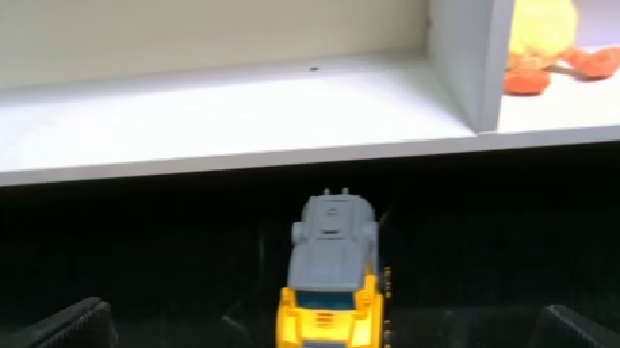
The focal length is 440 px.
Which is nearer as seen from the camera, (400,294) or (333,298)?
(333,298)

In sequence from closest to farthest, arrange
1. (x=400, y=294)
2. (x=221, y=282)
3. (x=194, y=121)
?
1. (x=400, y=294)
2. (x=221, y=282)
3. (x=194, y=121)

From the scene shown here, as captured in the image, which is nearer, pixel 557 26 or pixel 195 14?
pixel 557 26

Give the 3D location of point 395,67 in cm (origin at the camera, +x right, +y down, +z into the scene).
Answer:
(8.2, -10.1, 42.7)

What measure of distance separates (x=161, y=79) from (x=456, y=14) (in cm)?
29.4

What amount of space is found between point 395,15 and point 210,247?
11.44 inches

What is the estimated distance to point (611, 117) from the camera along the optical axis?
292mm

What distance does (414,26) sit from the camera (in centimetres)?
45.6

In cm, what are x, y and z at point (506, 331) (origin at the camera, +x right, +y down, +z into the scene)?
(12.4, 9.9, 27.5)

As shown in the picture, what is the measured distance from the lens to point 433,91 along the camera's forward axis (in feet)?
1.205

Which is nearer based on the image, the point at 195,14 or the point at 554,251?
the point at 554,251

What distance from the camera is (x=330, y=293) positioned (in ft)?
0.763

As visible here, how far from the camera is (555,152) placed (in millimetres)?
462

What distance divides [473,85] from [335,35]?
0.196 metres

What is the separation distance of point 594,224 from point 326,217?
0.235 meters

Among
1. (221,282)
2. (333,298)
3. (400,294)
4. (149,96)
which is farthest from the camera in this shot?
(149,96)

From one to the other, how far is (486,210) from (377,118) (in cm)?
13.6

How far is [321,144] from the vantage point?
1.009 feet

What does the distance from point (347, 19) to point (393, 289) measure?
0.276 metres

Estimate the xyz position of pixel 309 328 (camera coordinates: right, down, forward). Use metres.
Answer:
(0.000, 0.085, 0.236)

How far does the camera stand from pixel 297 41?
1.522 feet

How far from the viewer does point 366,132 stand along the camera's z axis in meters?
0.318

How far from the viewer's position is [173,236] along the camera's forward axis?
39.1 cm
